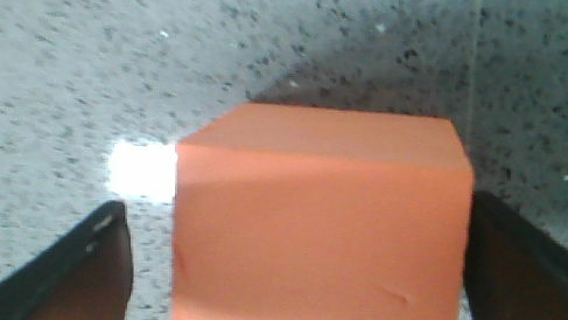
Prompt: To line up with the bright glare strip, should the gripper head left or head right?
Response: Left.

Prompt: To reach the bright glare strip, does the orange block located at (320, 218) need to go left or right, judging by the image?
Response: Left.

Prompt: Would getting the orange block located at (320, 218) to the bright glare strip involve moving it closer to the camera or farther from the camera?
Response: Farther.

